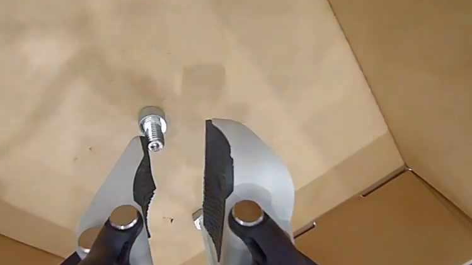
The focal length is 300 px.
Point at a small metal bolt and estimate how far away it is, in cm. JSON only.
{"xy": [153, 117], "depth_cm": 13.3}
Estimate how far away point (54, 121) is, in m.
0.133
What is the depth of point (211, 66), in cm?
13.0
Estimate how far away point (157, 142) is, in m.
0.133
